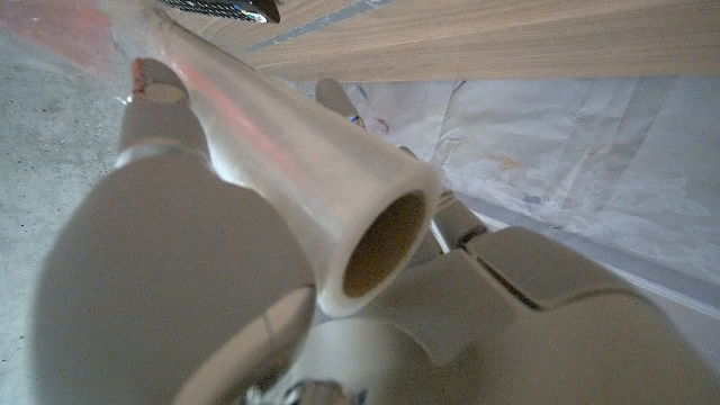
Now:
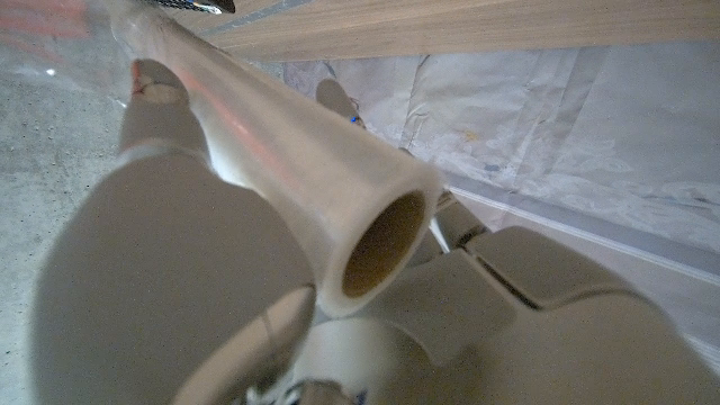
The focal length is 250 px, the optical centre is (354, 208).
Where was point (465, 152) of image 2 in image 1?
[501, 180]
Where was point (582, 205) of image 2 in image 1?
[643, 249]
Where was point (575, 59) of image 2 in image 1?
[634, 88]
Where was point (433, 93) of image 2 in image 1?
[468, 119]
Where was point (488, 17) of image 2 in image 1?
[541, 37]
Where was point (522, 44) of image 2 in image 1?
[572, 71]
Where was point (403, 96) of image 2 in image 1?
[435, 119]
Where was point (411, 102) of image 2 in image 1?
[443, 126]
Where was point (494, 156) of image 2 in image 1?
[535, 187]
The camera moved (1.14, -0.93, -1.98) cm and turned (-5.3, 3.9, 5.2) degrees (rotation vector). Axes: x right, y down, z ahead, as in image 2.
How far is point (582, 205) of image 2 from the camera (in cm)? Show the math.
In image 1: (643, 249)
Lens distortion: small
With the camera's turn undone = (643, 249) rotated by (5.3, -3.9, -5.2) degrees = (606, 200)
Parallax in x = 606 − 582 = 24 px
Pixels from centre = 606 − 354 = 252 px
Depth = (focal length × move right − pixels from centre × move ahead) ÷ parallax = (250 × 1.14 − 252 × (-1.98)) ÷ 24 = (285 − (-498.96)) ÷ 24 = 783.96 ÷ 24 = 32.7 cm
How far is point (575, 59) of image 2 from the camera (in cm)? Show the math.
In image 1: (634, 88)
Lens distortion: small, but non-square pixels can throw off triangulation
Depth ≈ 31.7 cm
